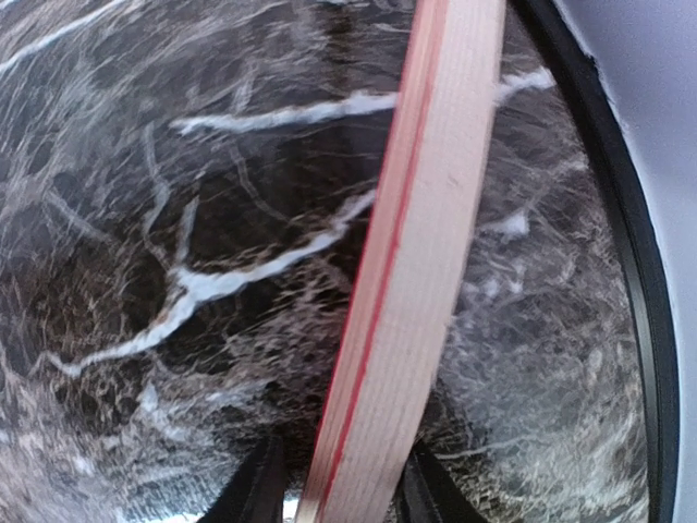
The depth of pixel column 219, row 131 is 9.5 cm.
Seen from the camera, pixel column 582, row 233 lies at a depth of 9.8 cm.
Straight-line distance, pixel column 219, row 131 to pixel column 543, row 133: 9.6 cm.
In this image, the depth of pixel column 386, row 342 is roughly 7.8 cm.
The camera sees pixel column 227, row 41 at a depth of 9.5 cm.
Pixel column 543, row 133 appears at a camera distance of 9.8 cm.
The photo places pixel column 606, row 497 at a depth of 10.0 cm.
